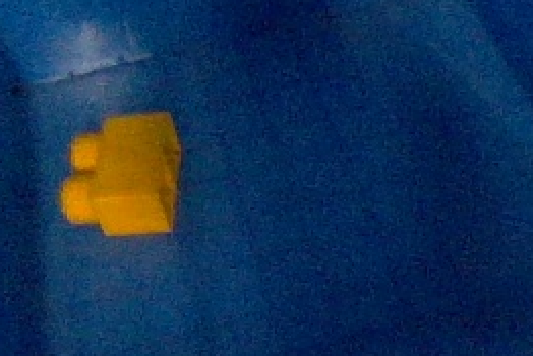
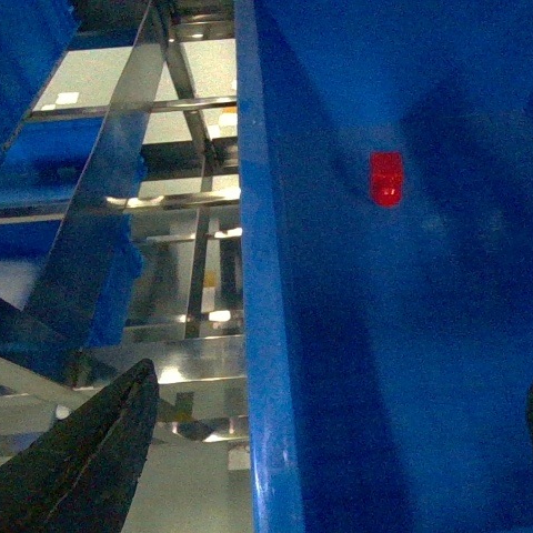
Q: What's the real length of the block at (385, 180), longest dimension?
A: 5.9 centimetres
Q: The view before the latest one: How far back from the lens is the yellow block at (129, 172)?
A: 44.1 centimetres
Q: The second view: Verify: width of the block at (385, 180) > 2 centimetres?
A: yes
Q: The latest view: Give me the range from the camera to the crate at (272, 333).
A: 19.3 centimetres
